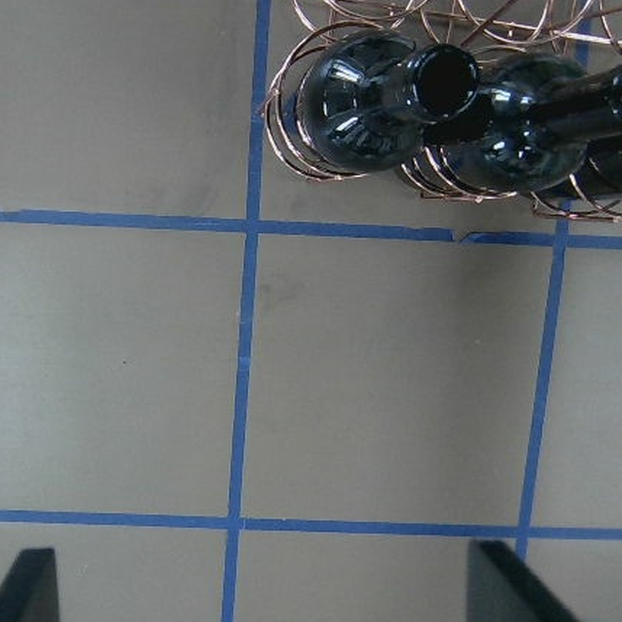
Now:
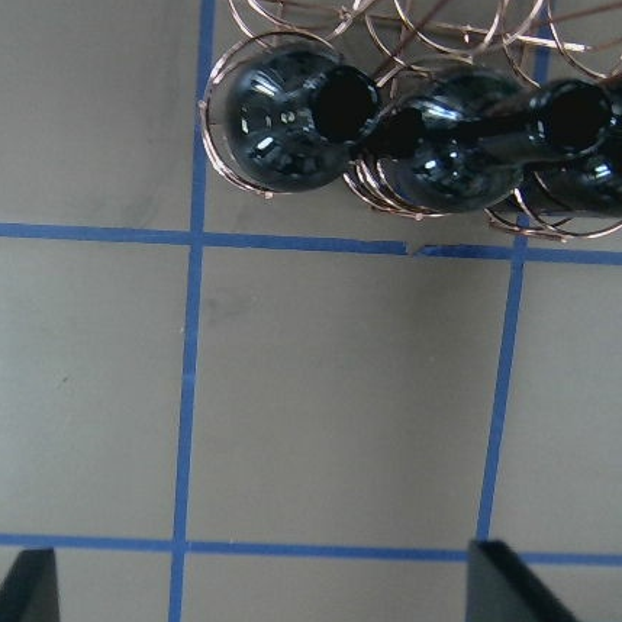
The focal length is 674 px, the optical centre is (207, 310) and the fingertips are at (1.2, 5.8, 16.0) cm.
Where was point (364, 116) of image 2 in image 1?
[467, 91]
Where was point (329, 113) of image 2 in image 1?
[433, 89]
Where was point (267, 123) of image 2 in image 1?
[353, 105]
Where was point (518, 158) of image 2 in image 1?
[591, 135]
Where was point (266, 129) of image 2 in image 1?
[351, 110]
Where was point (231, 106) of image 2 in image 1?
[310, 92]
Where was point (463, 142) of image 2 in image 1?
[535, 122]
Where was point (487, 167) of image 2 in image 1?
[556, 145]
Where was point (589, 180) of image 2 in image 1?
out of view
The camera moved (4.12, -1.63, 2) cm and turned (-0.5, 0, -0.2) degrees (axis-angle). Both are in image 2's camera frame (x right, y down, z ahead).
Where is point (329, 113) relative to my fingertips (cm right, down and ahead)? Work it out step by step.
Match in image 1: (433, 89)
Lens distortion: small
With the camera's turn undone = (433, 89) rotated by (0.5, 0, 0.2) degrees = (434, 83)
Shift in x = 434 - 329 = 105 px
Pixels from centre = 434 - 207 = 227 px
Depth = (focal length · move right - pixels from centre · move ahead) / shift = (674 · 4.12 - 227 · 2) / 105 = (2776.88 - 454) / 105 = 2322.88 / 105 = 22.1 cm
Right of the camera = (x - centre x) · depth / focal length = (329 - 207) · 22.1 / 674 = 4.0 cm
Down from the camera = (y - centre y) · depth / focal length = (113 - 310) · 22.1 / 674 = -6.5 cm
From the fingertips = (right, down, depth) - fingertips = (4.0, -6.5, 22.1) - (1.2, 5.8, 16.0) = (2.8, -12.3, 6.1) cm
Between the fingers? no
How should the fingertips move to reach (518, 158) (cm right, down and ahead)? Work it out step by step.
Match in image 1: (591, 135)
Lens distortion: small
With the camera's turn undone = (591, 135) rotated by (0.5, 0, 0.2) degrees = (593, 130)
Shift in x = 593 - 518 = 75 px
Pixels from centre = 593 - 207 = 386 px
Depth = (focal length · move right - pixels from centre · move ahead) / shift = (674 · 4.12 - 386 · 2) / 75 = (2776.88 - 772) / 75 = 2004.88 / 75 = 26.7 cm
Right of the camera = (x - centre x) · depth / focal length = (518 - 207) · 26.7 / 674 = 12.3 cm
Down from the camera = (y - centre y) · depth / focal length = (158 - 310) · 26.7 / 674 = -6.0 cm
From the fingertips = (right, down, depth) - fingertips = (12.3, -6.0, 26.7) - (1.2, 5.8, 16.0) = (11.1, -11.8, 10.7) cm
Between the fingers? no
